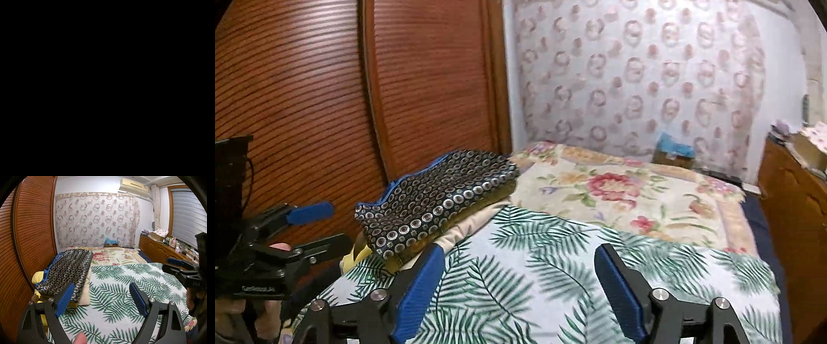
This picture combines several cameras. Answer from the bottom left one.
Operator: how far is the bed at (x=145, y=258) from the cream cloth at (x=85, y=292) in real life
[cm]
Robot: 122.6 cm
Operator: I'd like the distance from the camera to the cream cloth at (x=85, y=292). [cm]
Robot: 25.8 cm
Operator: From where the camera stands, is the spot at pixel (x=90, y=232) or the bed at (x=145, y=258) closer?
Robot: The bed at (x=145, y=258)
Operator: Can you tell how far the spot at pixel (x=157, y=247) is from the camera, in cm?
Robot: 138.7 cm
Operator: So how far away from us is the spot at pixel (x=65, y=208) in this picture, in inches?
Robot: 61.5 in
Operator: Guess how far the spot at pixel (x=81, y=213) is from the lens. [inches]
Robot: 66.6 in
